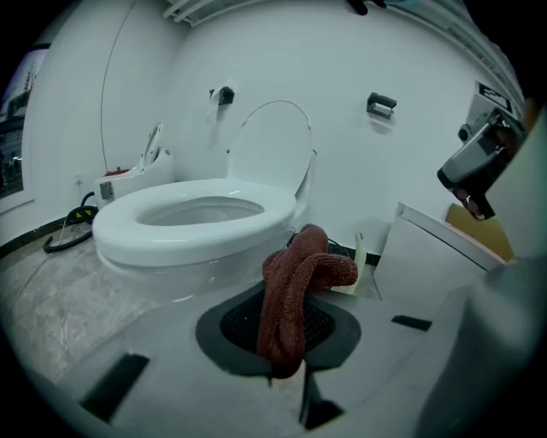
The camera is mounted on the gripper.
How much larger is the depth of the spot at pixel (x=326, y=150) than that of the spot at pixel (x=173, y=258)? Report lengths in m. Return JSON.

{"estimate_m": 0.636}

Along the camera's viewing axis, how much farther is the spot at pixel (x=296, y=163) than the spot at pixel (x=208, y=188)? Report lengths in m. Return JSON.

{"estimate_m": 0.069}

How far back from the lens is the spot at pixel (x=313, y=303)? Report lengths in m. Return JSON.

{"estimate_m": 0.068}

